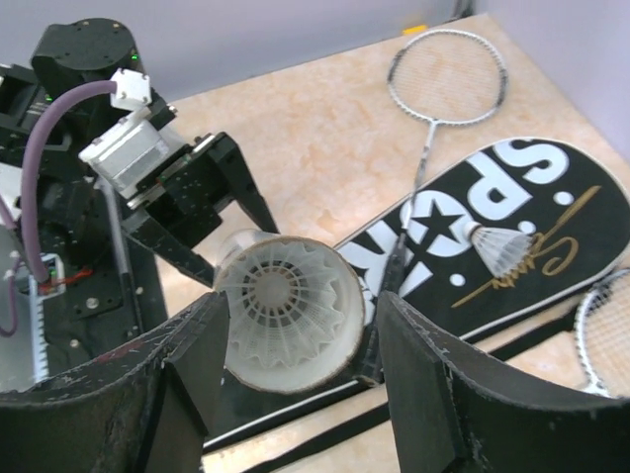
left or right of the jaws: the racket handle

right

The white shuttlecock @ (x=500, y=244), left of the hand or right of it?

right

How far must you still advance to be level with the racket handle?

around 0.114m

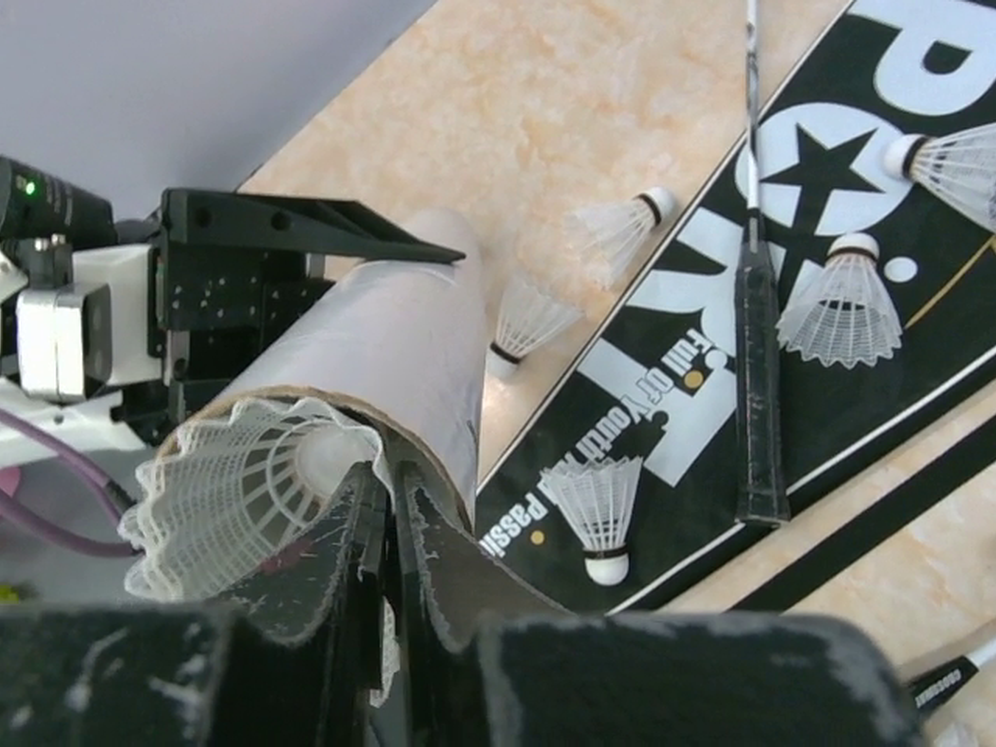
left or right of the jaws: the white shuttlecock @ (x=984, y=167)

right

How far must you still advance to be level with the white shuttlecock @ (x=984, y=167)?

around 0.241m

